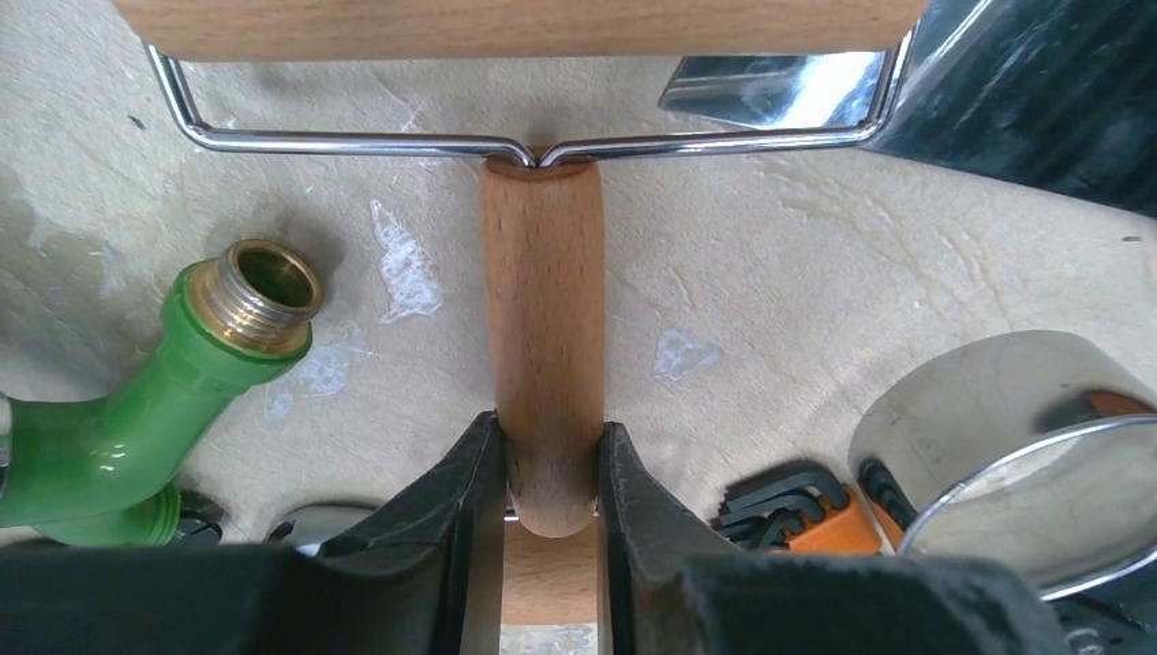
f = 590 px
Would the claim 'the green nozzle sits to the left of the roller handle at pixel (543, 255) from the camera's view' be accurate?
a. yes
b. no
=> a
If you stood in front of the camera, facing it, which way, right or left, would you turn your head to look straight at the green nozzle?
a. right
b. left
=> a
